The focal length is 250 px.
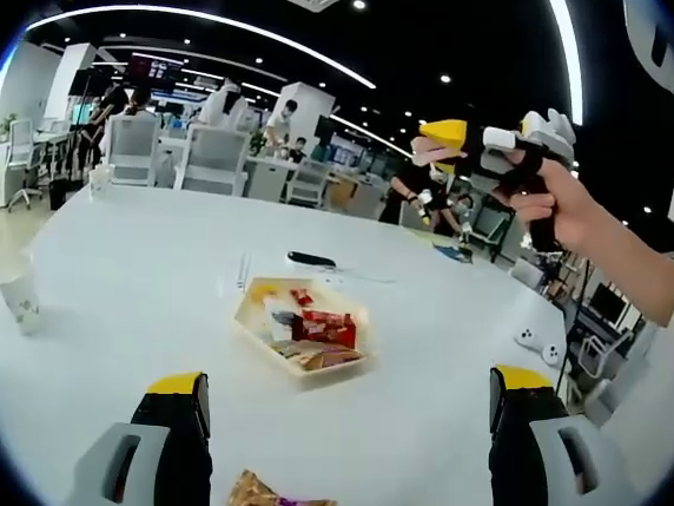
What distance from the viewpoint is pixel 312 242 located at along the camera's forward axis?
0.72m

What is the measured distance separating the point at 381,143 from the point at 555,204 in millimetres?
5729

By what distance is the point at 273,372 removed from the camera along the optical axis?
0.27 metres

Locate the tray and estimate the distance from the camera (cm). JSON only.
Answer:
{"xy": [255, 324], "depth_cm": 31.7}

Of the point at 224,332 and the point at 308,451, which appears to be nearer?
the point at 308,451

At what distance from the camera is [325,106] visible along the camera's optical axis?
4.96 m

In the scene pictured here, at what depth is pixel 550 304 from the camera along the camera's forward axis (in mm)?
1202

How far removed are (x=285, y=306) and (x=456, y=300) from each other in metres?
0.54

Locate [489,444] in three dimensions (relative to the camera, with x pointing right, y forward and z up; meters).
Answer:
(0.212, 0.223, -0.268)

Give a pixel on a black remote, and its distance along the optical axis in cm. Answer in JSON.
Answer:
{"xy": [312, 258], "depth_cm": 58.4}

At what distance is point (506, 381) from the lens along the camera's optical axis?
0.08 m

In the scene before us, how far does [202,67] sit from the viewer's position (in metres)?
3.96

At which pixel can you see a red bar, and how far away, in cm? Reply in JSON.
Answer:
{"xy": [330, 332], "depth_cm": 35.6}

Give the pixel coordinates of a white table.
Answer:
(117, 271)

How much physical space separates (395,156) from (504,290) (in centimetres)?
482.9

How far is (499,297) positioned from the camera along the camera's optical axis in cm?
88.8

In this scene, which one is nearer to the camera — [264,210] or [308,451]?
[308,451]

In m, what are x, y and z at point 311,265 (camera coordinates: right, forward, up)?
(-0.058, 0.567, -0.029)

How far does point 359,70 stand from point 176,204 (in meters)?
4.18

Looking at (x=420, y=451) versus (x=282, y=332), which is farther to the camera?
(x=282, y=332)

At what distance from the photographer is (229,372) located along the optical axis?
243mm
